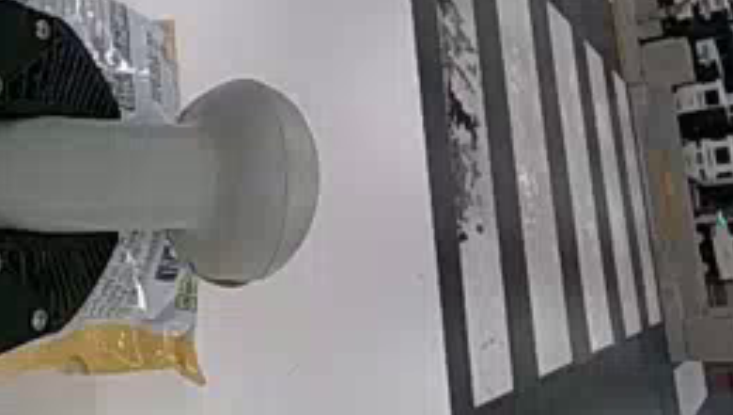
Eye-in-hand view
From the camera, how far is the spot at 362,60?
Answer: 0.526 m
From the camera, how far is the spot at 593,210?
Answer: 4.329 m
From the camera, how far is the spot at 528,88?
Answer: 3.489 m
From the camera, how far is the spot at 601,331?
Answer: 4.073 m
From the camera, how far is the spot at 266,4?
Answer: 0.427 m
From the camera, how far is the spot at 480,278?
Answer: 2.595 m
